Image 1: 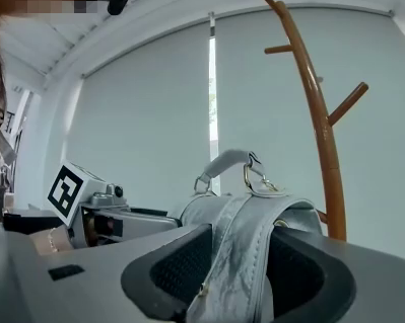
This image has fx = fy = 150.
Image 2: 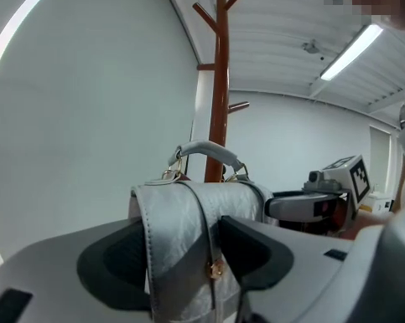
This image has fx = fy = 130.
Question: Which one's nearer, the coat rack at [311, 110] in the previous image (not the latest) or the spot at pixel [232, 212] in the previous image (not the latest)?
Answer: spot at pixel [232, 212] in the previous image (not the latest)

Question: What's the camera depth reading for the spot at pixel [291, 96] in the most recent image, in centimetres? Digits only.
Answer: 233.5

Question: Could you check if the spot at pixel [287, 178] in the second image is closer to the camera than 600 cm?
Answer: Yes.

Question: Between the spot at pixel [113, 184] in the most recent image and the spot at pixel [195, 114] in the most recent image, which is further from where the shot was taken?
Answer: spot at pixel [195, 114] in the most recent image

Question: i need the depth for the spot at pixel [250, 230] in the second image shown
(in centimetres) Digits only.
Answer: 6.6

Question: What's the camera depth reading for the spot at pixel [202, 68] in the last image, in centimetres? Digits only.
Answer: 28.5

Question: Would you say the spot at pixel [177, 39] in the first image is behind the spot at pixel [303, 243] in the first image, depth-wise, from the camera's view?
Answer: Yes.

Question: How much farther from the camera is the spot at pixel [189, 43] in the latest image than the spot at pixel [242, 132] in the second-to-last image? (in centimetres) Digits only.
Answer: 39.3

